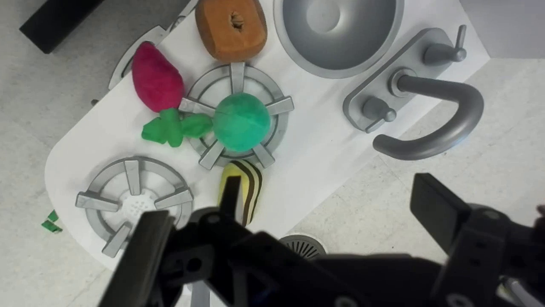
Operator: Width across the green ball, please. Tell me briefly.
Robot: Probably around 62 mm.
